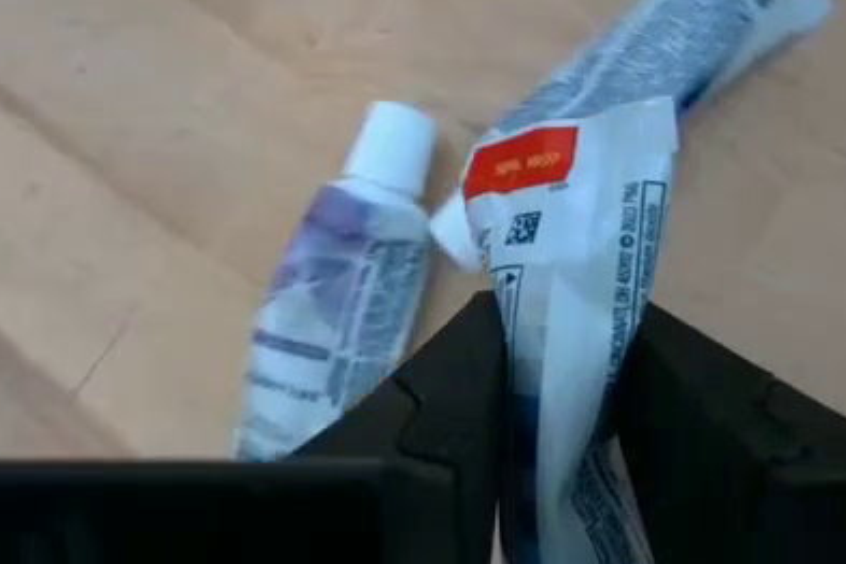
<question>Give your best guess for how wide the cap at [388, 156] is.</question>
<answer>0.016 meters</answer>
